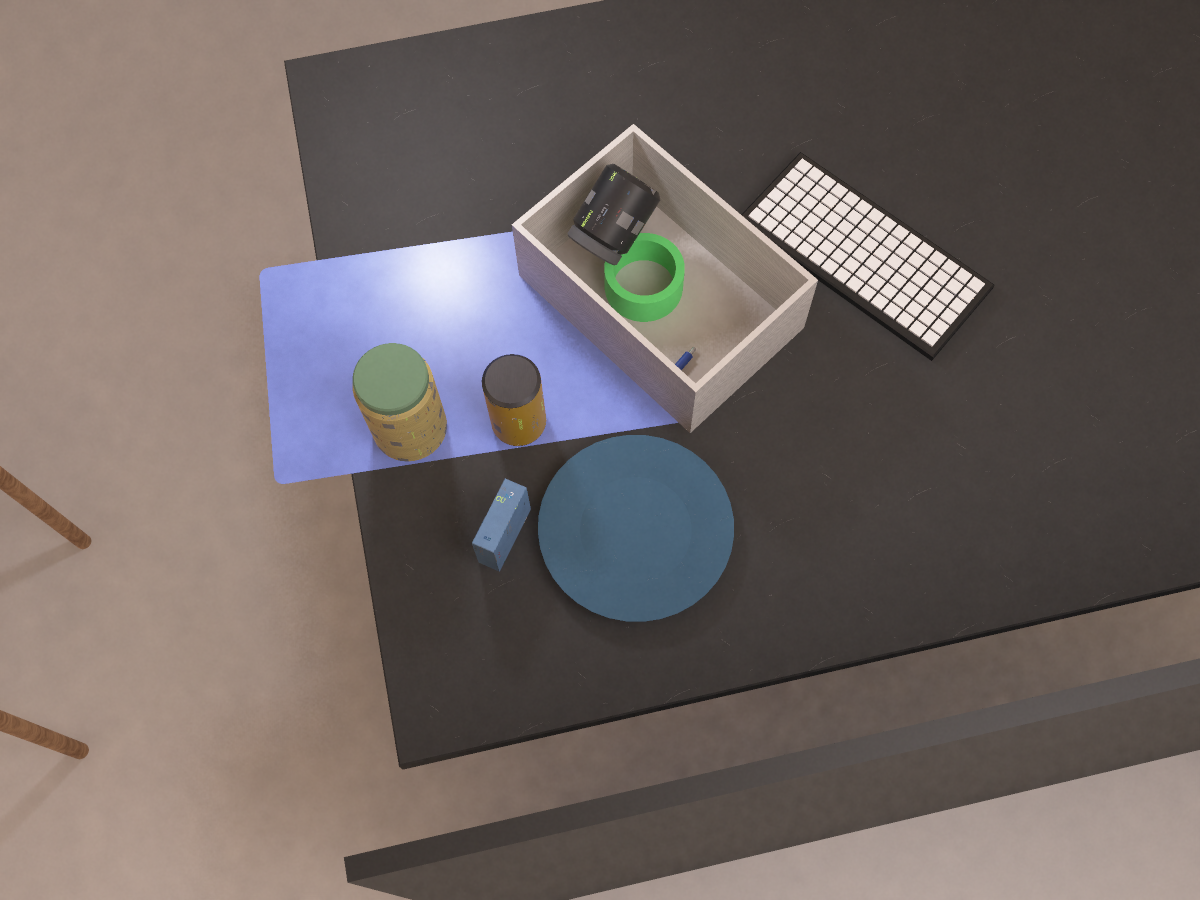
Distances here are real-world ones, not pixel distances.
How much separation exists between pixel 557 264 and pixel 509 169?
25.2 centimetres

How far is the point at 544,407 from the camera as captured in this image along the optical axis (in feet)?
4.905

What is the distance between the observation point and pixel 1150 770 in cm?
217.5

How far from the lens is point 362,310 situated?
1595mm

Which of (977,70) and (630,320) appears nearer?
(630,320)

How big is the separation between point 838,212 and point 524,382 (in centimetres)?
48.6

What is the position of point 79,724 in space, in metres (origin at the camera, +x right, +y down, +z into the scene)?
(-0.903, 0.476, 2.228)

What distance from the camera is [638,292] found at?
159.6 centimetres

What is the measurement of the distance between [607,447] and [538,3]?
160.8 centimetres

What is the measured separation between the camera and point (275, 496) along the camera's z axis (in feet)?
7.798

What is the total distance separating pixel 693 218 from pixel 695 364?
0.602ft

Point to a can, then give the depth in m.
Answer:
(514, 399), 1.415 m

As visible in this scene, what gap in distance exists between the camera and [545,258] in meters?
1.490

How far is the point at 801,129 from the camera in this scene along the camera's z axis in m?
1.685

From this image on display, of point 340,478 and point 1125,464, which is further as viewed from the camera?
point 340,478

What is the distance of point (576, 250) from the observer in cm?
161.9

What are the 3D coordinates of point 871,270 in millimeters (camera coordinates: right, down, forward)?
(336, -222, 1591)

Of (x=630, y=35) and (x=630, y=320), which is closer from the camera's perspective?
(x=630, y=320)

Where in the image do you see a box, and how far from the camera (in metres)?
[501, 525], 1.411 metres
